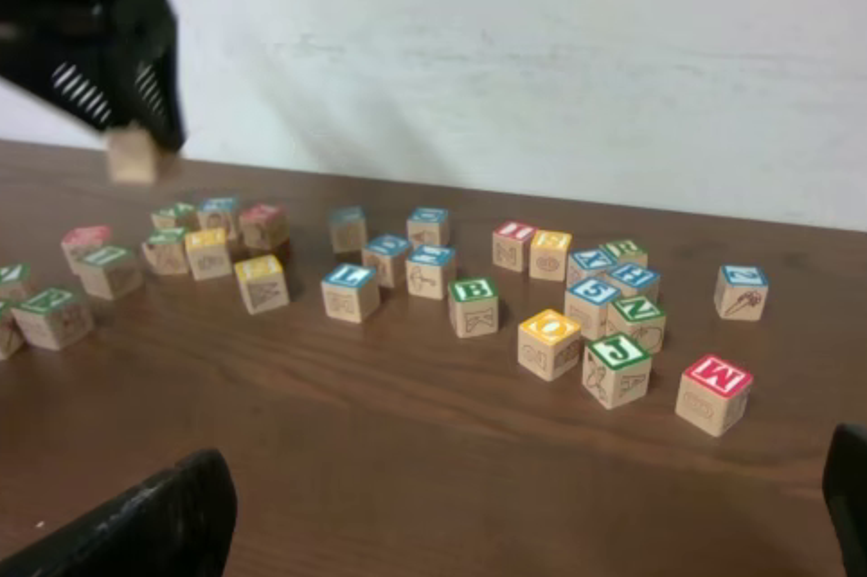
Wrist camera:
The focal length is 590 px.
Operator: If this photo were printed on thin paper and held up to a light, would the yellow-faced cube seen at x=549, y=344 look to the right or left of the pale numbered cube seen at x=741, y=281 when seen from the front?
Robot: Left.
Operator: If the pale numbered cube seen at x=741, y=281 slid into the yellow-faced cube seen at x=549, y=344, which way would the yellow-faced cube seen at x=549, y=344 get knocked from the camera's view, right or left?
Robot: Left.
